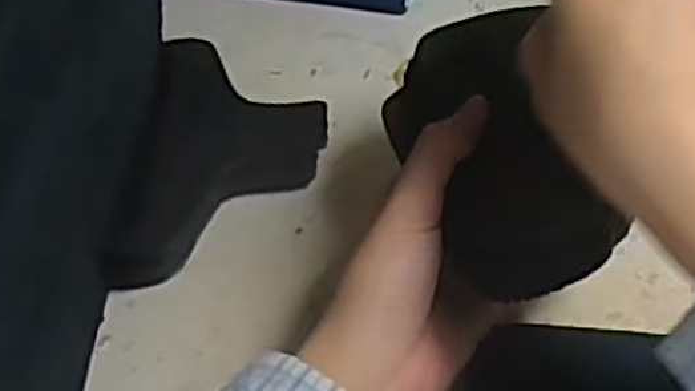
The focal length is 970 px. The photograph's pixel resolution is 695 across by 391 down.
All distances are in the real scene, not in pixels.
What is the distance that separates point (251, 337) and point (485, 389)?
4.38 inches

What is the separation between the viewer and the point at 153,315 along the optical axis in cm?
45.8

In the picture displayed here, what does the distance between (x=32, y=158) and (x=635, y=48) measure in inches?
8.42

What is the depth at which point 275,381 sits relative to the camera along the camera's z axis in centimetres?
35.1

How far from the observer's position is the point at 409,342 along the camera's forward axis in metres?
0.356

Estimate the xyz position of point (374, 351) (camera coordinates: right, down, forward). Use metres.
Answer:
(0.010, 0.054, 0.349)

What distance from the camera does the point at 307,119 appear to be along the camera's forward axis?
0.467m

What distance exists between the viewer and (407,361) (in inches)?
14.01

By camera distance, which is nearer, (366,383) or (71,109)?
(366,383)

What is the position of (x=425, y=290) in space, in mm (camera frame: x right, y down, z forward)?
(29, 34, 359)

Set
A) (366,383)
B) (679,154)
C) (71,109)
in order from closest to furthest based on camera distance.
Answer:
(679,154), (366,383), (71,109)

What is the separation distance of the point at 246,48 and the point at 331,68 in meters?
0.050

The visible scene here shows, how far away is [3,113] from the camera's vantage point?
0.324 metres

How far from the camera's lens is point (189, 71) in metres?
0.495

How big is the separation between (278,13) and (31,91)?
0.255m

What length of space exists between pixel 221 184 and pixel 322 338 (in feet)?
0.416

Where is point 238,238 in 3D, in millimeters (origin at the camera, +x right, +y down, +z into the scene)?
(-51, 20, 476)

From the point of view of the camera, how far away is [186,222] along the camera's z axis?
456mm

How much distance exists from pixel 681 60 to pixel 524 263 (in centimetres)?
14.7

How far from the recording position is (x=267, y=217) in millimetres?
483

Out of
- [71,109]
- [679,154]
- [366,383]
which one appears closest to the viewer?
[679,154]

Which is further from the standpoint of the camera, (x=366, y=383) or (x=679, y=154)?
(x=366, y=383)

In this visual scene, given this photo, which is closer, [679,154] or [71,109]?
[679,154]
